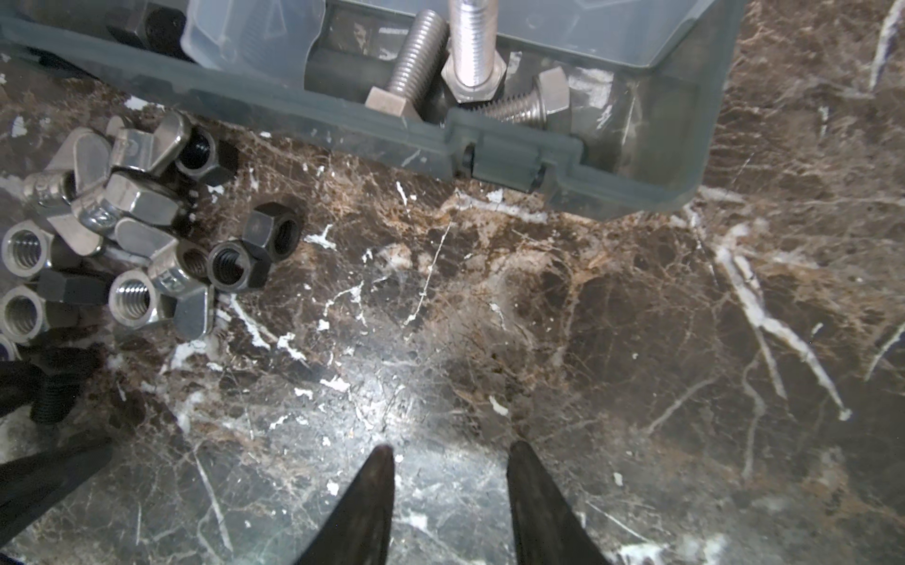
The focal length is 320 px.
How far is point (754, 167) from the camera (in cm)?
13.3
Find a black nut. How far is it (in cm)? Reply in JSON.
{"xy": [271, 234], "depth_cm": 12.7}
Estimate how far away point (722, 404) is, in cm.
13.3
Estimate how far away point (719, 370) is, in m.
0.133
